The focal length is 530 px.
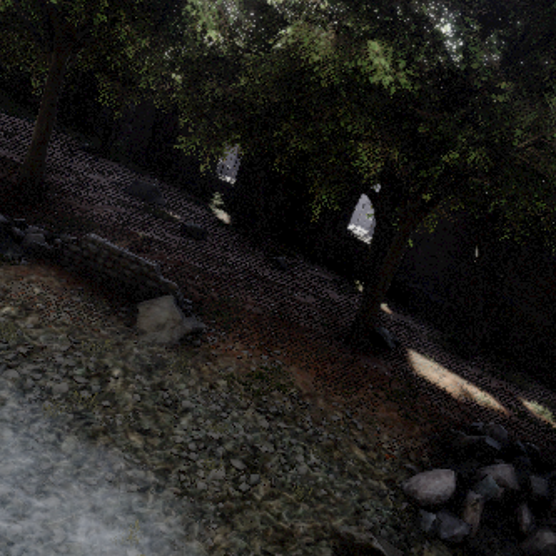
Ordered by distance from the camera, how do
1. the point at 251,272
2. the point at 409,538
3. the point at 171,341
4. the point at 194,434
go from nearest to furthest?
the point at 409,538 < the point at 194,434 < the point at 171,341 < the point at 251,272

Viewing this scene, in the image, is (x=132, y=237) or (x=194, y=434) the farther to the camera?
(x=132, y=237)

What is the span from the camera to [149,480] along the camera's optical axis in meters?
7.76

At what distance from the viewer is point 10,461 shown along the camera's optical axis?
24.5ft

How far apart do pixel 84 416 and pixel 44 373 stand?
49.2 inches

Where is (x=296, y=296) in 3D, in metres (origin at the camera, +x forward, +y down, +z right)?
(16.36, 0.67, 0.63)

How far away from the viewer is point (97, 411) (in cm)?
880

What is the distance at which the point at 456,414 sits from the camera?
1172 centimetres

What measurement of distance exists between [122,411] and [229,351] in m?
2.95

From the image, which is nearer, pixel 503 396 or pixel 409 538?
pixel 409 538

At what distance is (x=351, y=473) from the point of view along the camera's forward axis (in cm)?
897

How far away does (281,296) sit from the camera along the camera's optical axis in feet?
51.1

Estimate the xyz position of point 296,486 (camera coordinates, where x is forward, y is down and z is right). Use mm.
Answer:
(8350, 3432, 314)

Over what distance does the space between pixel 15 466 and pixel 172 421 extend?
7.84 ft

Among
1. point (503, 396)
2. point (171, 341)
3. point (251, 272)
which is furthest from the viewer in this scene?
point (251, 272)

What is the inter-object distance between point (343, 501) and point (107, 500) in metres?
3.58

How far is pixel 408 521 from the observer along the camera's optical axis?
8250 millimetres

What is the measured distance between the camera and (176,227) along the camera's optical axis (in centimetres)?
1873

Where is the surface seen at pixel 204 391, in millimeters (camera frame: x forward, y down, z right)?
(9929, 2166, -1316)

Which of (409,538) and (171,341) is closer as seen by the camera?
(409,538)

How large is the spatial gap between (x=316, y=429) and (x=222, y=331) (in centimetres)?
332

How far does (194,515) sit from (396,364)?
7513mm

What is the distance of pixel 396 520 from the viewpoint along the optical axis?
8206 millimetres
